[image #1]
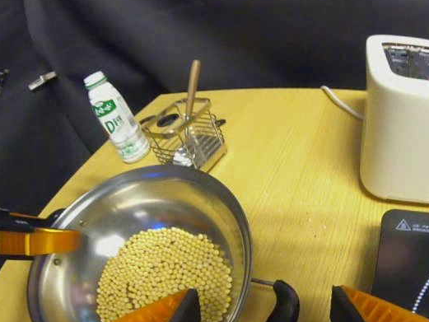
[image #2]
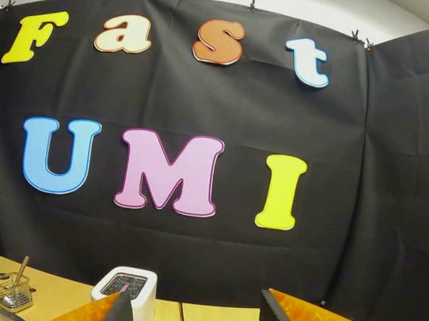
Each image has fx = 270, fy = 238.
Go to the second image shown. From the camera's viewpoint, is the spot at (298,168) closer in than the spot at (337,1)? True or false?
True.
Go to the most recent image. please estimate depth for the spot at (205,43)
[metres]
1.004 m.
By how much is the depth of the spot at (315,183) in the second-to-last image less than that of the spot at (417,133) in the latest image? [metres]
0.507 m.
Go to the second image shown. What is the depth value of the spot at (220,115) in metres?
0.974 m.
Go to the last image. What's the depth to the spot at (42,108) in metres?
0.859 m.
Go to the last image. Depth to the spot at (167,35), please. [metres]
0.979 m.
